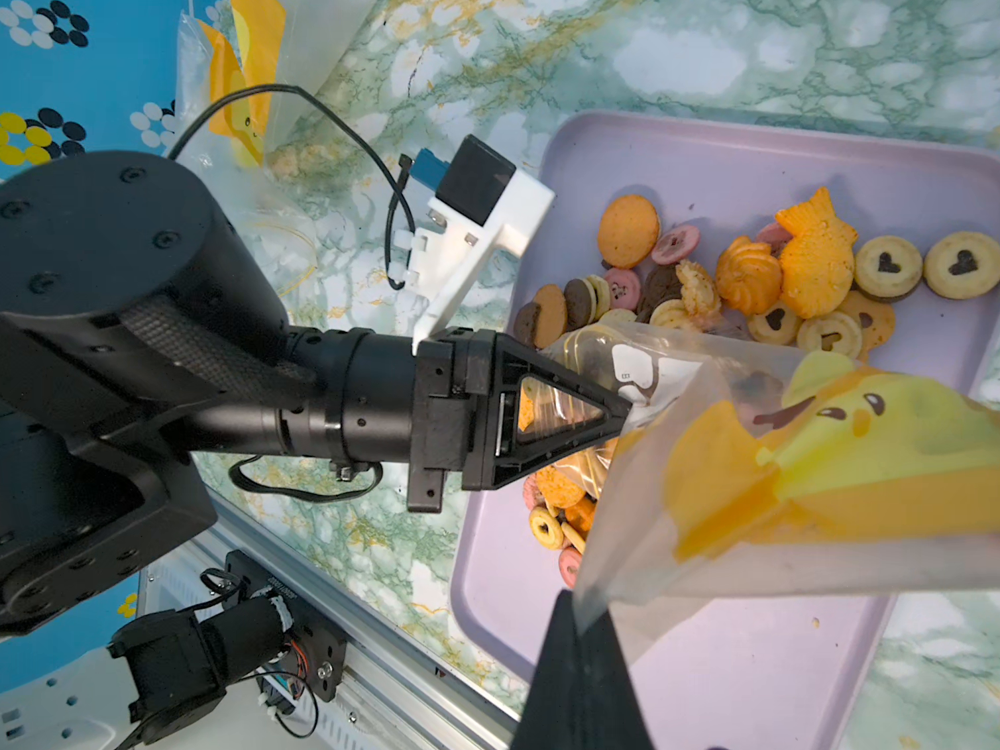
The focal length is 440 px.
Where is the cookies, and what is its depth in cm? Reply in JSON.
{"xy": [765, 276], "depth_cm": 23.4}
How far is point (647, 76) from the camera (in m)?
0.289
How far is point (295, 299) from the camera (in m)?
0.451
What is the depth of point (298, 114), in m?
0.409
